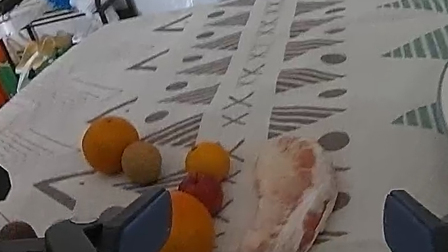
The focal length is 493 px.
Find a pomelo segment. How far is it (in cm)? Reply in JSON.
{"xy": [290, 205], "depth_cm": 22.5}
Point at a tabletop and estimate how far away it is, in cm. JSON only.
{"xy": [263, 54], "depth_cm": 39.7}
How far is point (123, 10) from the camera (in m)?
1.90
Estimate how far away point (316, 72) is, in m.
0.35
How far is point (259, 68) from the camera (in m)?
0.38
